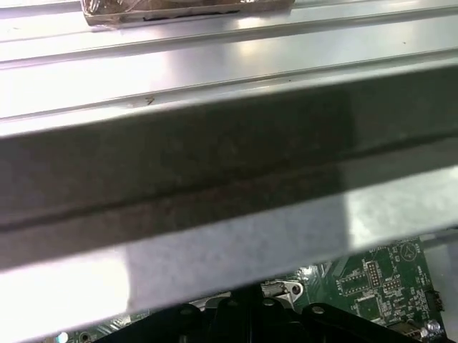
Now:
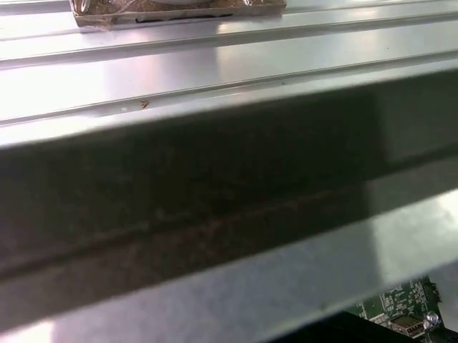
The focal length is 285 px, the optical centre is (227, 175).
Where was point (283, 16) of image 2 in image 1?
[292, 11]
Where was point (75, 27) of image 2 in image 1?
[85, 26]
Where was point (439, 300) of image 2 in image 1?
[442, 309]
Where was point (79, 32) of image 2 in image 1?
[89, 31]
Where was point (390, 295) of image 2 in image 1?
[388, 300]
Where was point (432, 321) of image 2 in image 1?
[433, 330]
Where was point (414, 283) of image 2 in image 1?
[416, 289]
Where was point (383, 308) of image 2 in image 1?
[379, 312]
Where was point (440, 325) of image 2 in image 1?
[442, 335]
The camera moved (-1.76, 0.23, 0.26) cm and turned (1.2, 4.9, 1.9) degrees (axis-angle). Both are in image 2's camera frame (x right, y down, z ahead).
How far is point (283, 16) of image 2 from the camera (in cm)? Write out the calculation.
Same point in image 1: (292, 11)
Lens distortion: small
With the camera's turn undone = (292, 11) rotated by (-1.2, -4.9, -1.9) degrees = (261, 20)
Shift in x = 261 - 283 = -22 px
Pixels from centre = 261 - 227 = 34 px
Depth = (focal length × move right - pixels from centre × move ahead) / shift = (285 × (-1.76) - 34 × 0.26) / (-22) = (-501.6 - 8.84) / (-22) = -510.44 / (-22) = 23.2 cm
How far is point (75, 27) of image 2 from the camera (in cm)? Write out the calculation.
Same point in image 1: (85, 26)
Lens distortion: small
With the camera's turn undone = (85, 26) rotated by (-1.2, -4.9, -1.9) degrees = (50, 32)
Shift in x = 50 - 75 = -25 px
Pixels from centre = 50 - 227 = -177 px
Depth = (focal length × move right - pixels from centre × move ahead) / shift = (285 × (-1.76) - (-177) × 0.26) / (-25) = (-501.6 - (-46.02)) / (-25) = -455.58 / (-25) = 18.2 cm
